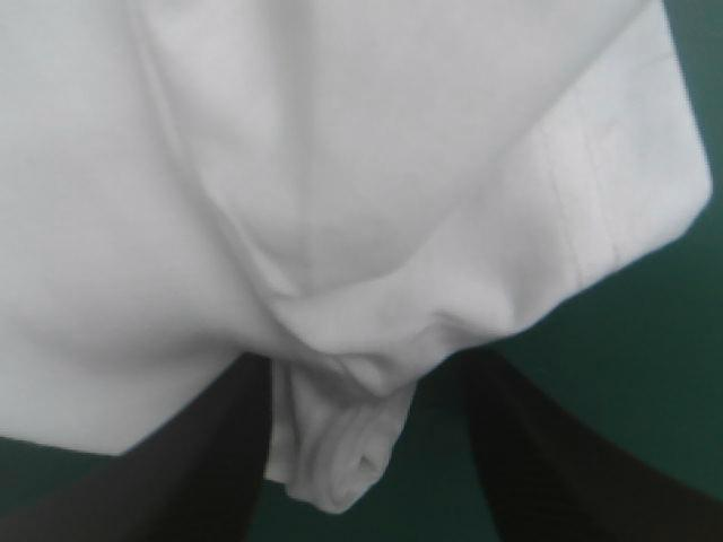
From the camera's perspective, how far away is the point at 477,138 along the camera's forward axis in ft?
0.260

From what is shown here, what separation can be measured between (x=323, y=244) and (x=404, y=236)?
0.013 metres

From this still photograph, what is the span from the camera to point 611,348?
0.386 feet

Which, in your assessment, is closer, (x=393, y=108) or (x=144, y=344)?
(x=393, y=108)

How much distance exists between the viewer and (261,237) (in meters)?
0.088

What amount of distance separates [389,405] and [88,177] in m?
0.078

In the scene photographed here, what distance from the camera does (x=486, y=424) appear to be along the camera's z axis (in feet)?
0.356

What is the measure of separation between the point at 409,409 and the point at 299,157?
0.242 feet

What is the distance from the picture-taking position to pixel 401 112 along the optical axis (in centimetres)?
7.8

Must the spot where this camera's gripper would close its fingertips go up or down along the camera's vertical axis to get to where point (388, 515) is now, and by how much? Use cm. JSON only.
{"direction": "down", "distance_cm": 3.9}

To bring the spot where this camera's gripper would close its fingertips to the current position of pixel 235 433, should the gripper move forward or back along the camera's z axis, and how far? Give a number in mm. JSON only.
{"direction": "back", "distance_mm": 27}

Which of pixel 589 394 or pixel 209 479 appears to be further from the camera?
pixel 589 394

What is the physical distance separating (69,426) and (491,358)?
3.61 inches

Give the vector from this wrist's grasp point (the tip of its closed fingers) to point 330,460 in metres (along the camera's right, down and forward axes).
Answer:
(-0.008, 0.016, 0.003)

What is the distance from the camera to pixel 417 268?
9.9 centimetres

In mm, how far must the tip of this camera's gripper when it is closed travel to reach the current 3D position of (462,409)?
24

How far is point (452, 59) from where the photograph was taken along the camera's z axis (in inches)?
2.91

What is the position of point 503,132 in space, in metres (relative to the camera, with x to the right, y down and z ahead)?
(0.020, -0.016, 0.079)

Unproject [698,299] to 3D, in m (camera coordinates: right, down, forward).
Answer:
(0.066, 0.011, 0.110)

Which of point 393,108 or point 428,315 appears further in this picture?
point 428,315

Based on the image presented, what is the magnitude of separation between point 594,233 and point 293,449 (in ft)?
0.274

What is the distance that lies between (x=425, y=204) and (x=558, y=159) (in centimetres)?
2.7

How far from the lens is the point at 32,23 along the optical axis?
9.8cm

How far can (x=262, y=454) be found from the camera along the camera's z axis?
114 mm

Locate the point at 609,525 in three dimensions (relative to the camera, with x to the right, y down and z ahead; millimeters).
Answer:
(27, 31, 62)
